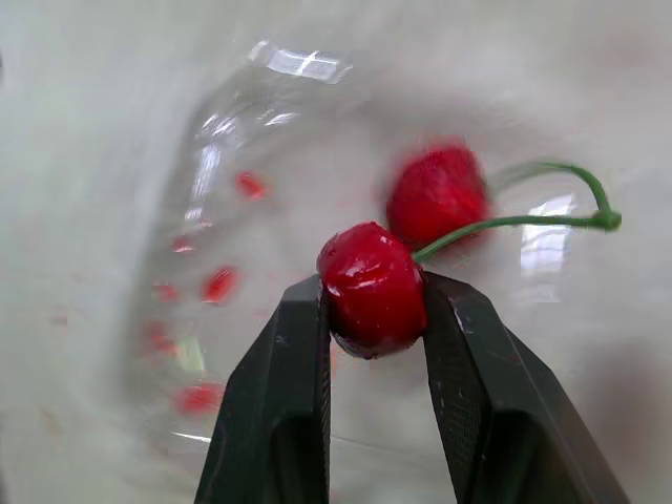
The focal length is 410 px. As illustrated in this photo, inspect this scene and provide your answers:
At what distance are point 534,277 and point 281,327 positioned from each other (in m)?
0.075

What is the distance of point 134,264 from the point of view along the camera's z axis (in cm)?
13.1

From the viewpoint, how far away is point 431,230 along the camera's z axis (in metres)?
0.103

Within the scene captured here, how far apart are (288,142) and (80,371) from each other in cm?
9.8

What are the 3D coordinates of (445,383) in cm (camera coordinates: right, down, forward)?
(2.0, 2.4, 7.5)

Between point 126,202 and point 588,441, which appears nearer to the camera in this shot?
point 588,441

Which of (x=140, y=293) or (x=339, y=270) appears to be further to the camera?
(x=140, y=293)

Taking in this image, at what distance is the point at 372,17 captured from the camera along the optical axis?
13.1cm

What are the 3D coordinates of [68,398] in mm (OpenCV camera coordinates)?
(-84, 47, 129)

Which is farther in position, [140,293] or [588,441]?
[140,293]

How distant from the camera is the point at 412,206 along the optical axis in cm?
10.5

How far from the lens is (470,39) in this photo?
125 mm

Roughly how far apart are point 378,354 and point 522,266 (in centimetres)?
5.1

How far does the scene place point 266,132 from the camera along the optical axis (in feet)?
0.436

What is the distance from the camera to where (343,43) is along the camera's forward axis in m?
0.131

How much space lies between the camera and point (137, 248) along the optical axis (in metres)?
0.131

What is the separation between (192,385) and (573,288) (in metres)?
0.117
